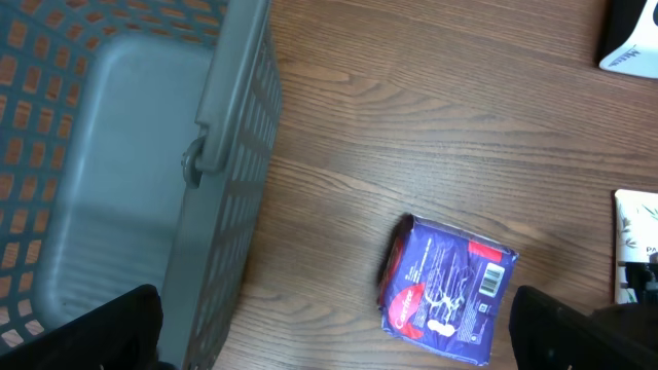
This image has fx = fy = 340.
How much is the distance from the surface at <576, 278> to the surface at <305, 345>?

About 33.9 cm, straight-line.

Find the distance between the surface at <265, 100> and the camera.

Its depth is about 28.1 cm.

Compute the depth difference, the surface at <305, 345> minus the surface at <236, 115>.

27.2 cm.

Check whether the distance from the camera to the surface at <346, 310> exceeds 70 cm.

No

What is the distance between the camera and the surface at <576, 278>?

I'd say 39.9 cm.

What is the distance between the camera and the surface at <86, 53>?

39.0 cm, roughly.

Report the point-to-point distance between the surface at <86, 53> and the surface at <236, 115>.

roughly 37.7 cm

